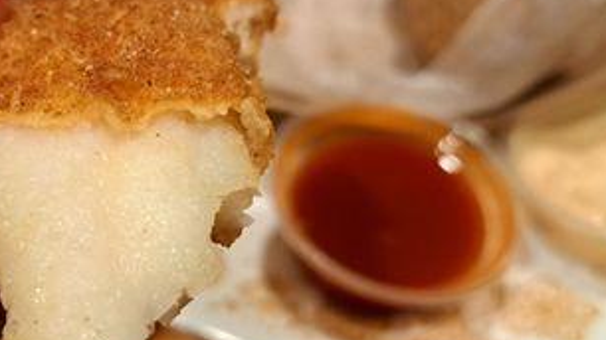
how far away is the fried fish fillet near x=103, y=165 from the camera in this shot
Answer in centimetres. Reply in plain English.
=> It's 24.4 cm away.
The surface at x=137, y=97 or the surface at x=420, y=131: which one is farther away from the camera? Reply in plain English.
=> That's the surface at x=420, y=131.
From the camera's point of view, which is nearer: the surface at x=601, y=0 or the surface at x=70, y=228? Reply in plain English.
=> That's the surface at x=70, y=228.
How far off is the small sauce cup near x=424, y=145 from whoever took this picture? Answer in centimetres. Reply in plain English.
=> I'd estimate 38.3 cm.
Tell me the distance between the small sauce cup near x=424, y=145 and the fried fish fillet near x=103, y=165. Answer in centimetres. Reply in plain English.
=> I get 15.9 cm.
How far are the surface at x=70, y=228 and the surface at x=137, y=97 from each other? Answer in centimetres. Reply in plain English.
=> Estimated: 2.4 cm.
